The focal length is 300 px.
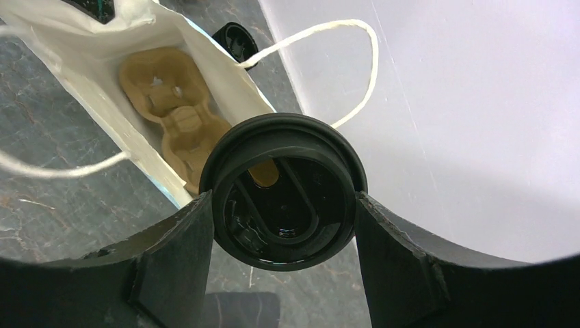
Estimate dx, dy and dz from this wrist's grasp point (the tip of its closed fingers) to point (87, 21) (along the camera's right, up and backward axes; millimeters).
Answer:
(-148, 124, -69)

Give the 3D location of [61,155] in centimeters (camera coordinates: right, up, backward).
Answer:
(-28.3, 1.2, -36.6)

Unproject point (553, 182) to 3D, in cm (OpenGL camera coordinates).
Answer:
(47.3, -3.0, -52.3)

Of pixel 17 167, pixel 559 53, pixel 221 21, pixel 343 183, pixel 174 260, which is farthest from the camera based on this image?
pixel 221 21

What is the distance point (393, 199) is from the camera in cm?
70.7

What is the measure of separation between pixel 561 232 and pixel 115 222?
749 mm

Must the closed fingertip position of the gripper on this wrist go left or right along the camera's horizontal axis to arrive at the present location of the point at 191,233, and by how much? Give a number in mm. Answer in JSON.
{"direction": "left", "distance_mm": 32}

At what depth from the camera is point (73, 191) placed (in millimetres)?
367

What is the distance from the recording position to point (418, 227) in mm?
98

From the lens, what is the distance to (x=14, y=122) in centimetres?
34.0

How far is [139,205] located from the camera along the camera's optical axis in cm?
42.0

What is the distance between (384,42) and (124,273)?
2.137 feet

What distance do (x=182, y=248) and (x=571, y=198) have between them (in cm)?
68.0

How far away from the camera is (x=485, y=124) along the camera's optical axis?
1.812 feet

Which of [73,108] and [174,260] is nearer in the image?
[174,260]

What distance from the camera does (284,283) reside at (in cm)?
58.3

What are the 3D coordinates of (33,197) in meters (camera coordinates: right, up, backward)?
(-0.295, -0.037, -0.339)

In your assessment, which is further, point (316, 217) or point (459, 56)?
point (459, 56)

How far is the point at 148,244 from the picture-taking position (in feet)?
0.269

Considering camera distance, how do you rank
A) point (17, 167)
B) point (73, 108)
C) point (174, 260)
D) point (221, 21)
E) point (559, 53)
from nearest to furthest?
point (174, 260)
point (17, 167)
point (73, 108)
point (559, 53)
point (221, 21)

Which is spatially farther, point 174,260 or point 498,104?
point 498,104

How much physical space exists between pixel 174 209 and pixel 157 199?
0.029m

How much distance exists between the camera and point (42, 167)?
350mm

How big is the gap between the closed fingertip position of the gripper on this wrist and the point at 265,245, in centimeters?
2.6

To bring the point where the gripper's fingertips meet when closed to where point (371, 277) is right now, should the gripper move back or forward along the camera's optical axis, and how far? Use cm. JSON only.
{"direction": "back", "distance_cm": 3.7}

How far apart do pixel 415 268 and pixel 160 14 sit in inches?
10.24

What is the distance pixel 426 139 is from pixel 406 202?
16.0 centimetres
